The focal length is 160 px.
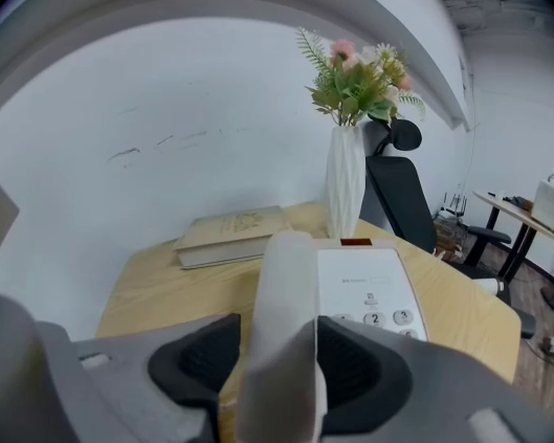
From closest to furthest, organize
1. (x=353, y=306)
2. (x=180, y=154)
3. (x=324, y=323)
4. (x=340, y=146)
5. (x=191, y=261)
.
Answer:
(x=324, y=323), (x=353, y=306), (x=340, y=146), (x=191, y=261), (x=180, y=154)

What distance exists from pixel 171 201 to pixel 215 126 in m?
0.22

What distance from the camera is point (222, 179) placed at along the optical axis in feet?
1.36

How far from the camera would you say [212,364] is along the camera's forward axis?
57mm

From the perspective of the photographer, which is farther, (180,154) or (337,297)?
(180,154)

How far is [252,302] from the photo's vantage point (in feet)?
0.66

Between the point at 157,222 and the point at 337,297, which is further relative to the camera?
the point at 157,222

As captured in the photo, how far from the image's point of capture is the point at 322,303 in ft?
0.43

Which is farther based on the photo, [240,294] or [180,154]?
[180,154]

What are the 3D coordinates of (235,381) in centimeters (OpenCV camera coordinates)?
(-4.2, 15.6, 10.7)

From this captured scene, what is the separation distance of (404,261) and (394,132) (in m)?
0.45

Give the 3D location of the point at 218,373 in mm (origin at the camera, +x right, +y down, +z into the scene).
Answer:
(-32, 80, 59)

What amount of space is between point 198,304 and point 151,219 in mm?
300

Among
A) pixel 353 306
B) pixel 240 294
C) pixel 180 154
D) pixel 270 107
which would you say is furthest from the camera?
pixel 270 107

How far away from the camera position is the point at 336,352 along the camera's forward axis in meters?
0.06

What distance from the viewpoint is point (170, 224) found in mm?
387

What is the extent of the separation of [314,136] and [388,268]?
1.569ft

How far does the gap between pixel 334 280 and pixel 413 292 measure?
0.09m

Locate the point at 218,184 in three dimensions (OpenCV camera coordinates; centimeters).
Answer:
(-15.9, -10.2, 41.5)

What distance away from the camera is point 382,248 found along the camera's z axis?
6.65 inches

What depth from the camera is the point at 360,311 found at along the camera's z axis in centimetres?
11.8

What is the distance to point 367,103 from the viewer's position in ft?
0.60

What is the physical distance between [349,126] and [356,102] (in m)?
0.04
